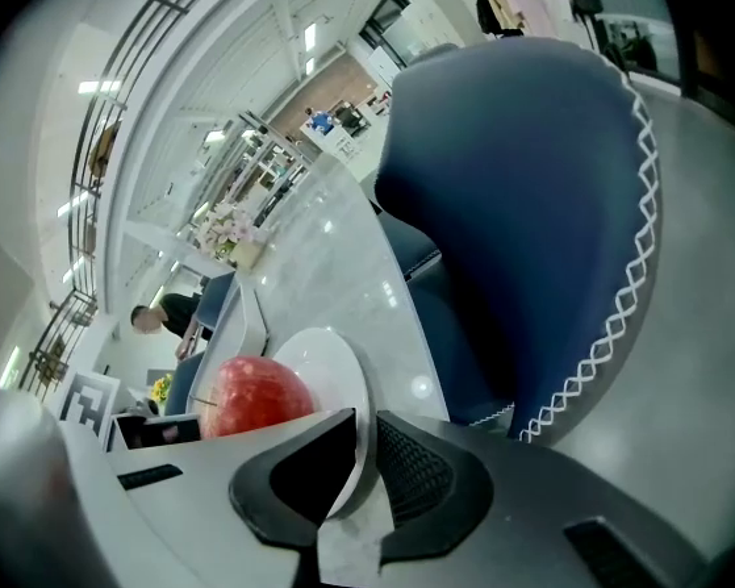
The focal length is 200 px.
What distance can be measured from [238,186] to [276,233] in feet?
7.89

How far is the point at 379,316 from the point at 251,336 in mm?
182

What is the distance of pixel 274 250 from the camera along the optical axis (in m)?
0.46

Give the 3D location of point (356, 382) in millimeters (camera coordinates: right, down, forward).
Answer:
(-7, 60, 126)

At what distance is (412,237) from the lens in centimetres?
62.9

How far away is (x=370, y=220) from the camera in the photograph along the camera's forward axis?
22.4 cm

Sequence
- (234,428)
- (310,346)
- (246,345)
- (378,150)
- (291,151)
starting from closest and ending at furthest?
(234,428)
(310,346)
(246,345)
(291,151)
(378,150)

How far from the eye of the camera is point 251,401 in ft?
0.31

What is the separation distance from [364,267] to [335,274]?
43 mm

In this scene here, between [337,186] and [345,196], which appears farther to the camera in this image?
[337,186]

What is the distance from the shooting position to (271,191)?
2.30 meters

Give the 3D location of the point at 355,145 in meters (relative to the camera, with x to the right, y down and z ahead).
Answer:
(-0.279, -3.763, 4.445)

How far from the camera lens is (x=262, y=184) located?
91.99 inches

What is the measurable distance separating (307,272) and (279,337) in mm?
94

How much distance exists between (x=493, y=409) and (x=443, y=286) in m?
0.34

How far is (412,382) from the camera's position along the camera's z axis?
0.11 metres

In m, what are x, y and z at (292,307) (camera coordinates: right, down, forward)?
(-0.098, 0.016, 0.249)

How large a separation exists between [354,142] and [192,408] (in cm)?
576.1

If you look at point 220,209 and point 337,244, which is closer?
point 337,244

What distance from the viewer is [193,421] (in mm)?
119

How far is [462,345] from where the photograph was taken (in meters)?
0.40

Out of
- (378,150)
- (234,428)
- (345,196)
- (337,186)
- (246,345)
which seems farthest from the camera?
(378,150)

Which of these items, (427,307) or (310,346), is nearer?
(310,346)
